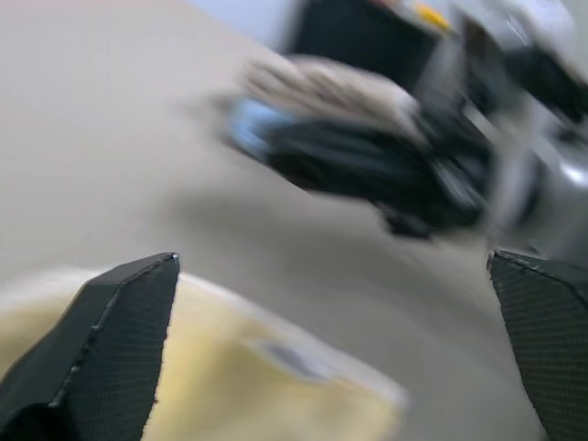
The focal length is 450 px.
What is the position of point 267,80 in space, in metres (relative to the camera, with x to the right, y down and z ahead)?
(-0.024, -0.129, 0.414)

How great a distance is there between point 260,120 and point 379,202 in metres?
0.209

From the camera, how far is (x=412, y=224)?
22.1 cm

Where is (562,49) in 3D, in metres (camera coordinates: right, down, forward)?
(0.107, -0.069, 0.177)

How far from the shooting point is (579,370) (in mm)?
70

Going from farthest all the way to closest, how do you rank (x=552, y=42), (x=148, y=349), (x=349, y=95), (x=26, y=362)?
1. (x=349, y=95)
2. (x=552, y=42)
3. (x=148, y=349)
4. (x=26, y=362)

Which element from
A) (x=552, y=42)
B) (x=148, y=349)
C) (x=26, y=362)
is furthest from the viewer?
(x=552, y=42)

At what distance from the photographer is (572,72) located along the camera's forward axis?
178mm

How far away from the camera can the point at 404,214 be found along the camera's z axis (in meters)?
0.218

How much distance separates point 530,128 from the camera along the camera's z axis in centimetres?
19.9

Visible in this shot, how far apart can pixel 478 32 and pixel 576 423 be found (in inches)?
6.87

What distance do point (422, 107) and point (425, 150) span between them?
2.7cm

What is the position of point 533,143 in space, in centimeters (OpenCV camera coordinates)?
(10.8, -3.5, 20.1)

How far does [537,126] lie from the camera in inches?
7.74

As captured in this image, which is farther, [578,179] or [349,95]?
[349,95]

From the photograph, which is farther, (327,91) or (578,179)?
(327,91)

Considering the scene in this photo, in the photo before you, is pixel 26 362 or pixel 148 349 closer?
pixel 26 362

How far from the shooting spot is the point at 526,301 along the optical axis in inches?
3.38

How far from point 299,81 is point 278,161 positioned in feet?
0.729

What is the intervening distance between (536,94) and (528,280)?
0.131m

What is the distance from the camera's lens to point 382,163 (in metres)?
0.211

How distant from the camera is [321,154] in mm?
208
